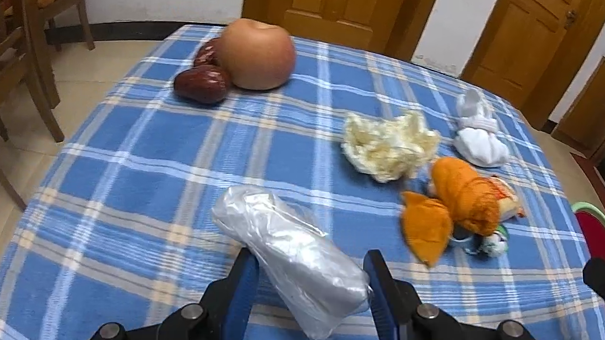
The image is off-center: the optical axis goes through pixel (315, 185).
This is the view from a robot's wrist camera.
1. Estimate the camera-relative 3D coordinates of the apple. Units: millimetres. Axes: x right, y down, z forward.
-49, -103, 229
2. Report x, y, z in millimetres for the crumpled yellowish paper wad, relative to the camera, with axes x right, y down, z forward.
50, -24, 190
